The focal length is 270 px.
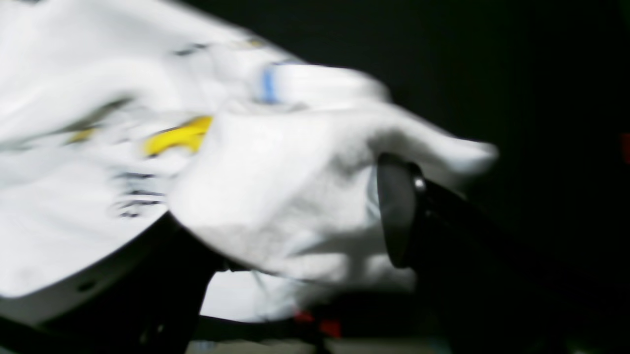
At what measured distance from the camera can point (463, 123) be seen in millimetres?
244

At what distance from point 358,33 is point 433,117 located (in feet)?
0.336

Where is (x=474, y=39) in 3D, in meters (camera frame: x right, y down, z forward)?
(0.146, -0.128, 0.247)

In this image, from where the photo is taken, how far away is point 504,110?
0.246m

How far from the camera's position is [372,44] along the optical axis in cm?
24.3

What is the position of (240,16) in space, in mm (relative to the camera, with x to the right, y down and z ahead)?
(-65, -138, 232)

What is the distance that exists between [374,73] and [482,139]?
115 mm

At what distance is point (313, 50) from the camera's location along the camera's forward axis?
0.239m

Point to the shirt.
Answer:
[276, 197]

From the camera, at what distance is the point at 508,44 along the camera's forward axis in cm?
24.8

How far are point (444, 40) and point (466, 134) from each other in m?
0.089

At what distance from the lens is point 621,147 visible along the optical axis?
0.824 ft

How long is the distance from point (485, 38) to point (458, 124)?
0.279 ft

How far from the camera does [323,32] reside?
24.0 cm
